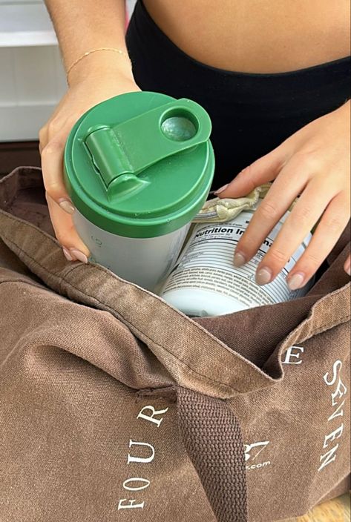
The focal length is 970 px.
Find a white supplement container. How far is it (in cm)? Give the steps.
Location: (220, 275)
Opposite edges: (166, 281), (303, 253)
Size in pixels = √((303 - 166)² + (281 - 253)²) = 140 px
True size ≈ 10.4 cm
Distance from the camera = focal length × true size / size in pixels = 970 × 10.4 / 140 = 72.1 cm
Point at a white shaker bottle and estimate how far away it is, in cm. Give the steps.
Location: (139, 181)
Opposite edges: (125, 279), (151, 93)
Size in pixels = √((151 - 125)² + (279 - 93)²) = 188 px
True size ≈ 12.7 cm
Distance from the camera = focal length × true size / size in pixels = 970 × 12.7 / 188 = 65.5 cm
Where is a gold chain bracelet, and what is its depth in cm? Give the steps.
Location: (94, 51)
Opposite edges: (67, 68), (122, 50)
Size in pixels = √((122 - 67)² + (68 - 50)²) = 58 px
True size ≈ 4.7 cm
Distance from the camera = focal length × true size / size in pixels = 970 × 4.7 / 58 = 78.6 cm
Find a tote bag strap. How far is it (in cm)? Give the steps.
Location: (215, 452)
Opposite edges: (191, 390), (239, 520)
Size in pixels = √((239 - 191)² + (520 - 390)²) = 139 px
True size ≈ 9.5 cm
Distance from the camera = focal length × true size / size in pixels = 970 × 9.5 / 139 = 66.3 cm
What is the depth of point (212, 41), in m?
0.827
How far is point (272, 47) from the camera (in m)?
0.816
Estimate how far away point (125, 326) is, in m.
0.681
